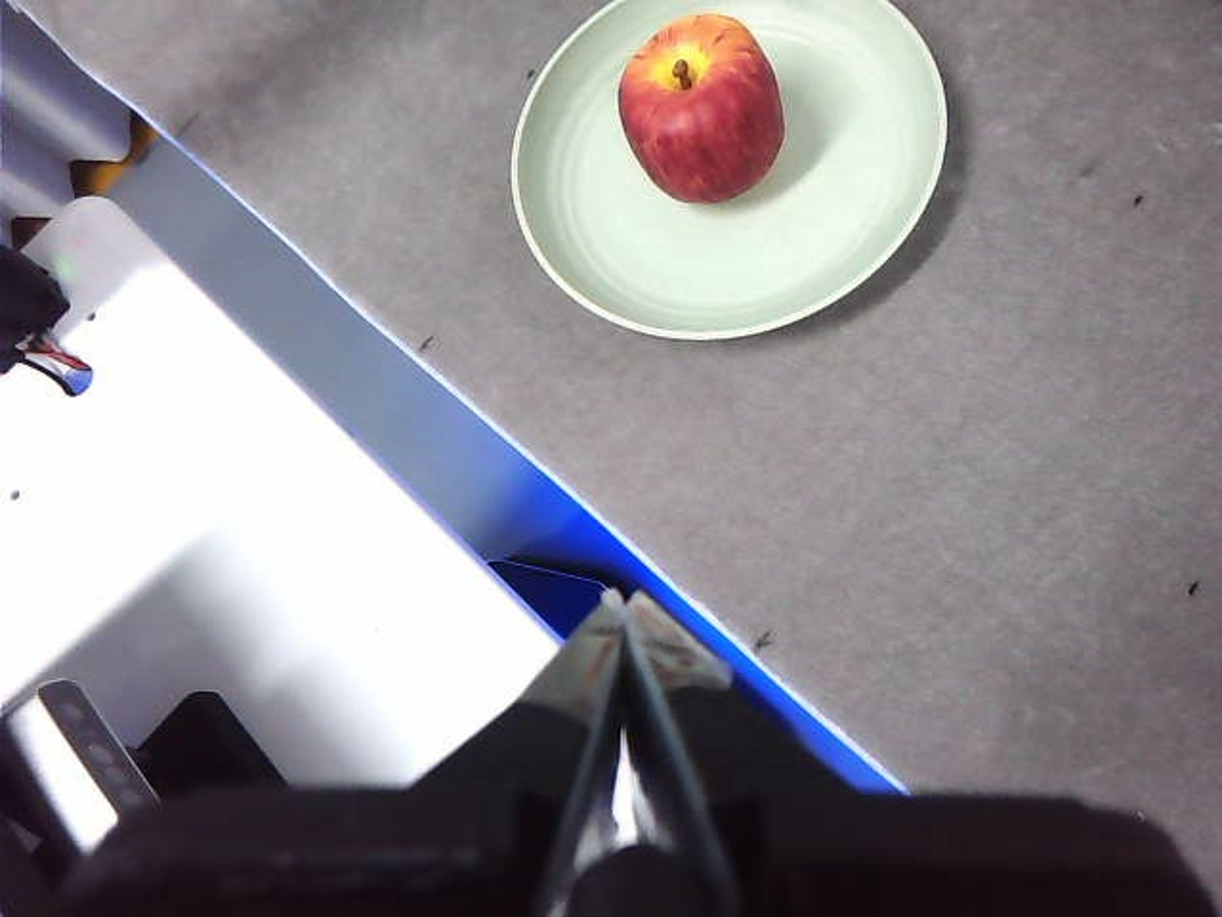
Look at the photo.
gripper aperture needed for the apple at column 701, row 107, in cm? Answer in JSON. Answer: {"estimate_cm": 6.7}
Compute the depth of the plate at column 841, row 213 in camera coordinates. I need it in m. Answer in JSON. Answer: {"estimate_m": 0.397}
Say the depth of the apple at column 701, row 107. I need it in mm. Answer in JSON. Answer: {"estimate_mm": 358}
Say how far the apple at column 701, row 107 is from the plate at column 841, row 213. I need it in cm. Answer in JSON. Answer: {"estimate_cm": 8.5}
